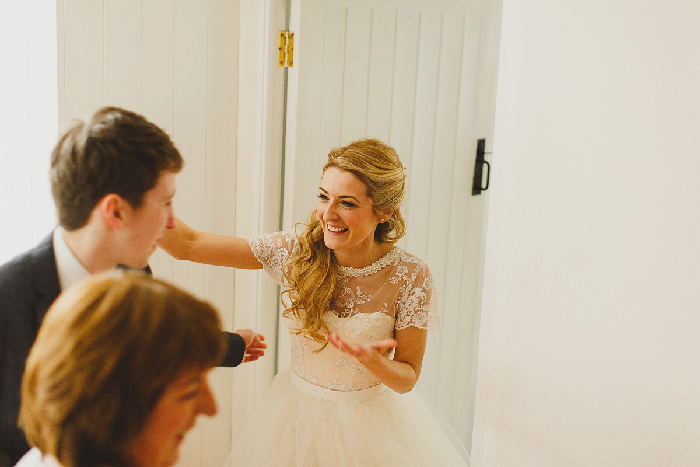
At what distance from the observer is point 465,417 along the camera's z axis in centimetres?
246

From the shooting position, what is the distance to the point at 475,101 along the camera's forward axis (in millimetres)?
2232

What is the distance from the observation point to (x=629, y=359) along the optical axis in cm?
115

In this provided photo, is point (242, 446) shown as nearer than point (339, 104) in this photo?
Yes

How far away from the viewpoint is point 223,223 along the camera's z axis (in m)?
2.03

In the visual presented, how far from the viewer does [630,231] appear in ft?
3.71

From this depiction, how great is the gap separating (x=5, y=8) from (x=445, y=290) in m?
2.04

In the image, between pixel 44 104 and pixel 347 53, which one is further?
pixel 347 53

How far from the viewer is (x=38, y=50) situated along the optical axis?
5.39ft

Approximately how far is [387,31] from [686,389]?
1721 millimetres

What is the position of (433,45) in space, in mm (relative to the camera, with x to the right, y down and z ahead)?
(375, -840, 2152)

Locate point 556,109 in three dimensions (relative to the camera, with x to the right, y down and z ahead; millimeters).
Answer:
(525, -314, 1219)

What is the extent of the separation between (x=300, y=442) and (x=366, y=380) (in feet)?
0.95

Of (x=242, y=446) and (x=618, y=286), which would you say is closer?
(x=618, y=286)

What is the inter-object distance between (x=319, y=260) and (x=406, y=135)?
893mm

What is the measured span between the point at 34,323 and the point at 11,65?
45.9 inches

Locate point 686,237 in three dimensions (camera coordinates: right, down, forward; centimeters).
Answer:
(74, 1, 105)

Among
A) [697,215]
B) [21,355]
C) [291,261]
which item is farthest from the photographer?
[291,261]

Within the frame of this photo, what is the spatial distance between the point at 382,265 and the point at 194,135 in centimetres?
92

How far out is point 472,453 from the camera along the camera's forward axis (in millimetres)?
1470

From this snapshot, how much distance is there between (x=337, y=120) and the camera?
7.03 ft

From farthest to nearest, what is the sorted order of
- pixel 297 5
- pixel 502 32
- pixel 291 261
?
pixel 297 5 > pixel 291 261 > pixel 502 32

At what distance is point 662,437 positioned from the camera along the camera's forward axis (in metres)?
1.12
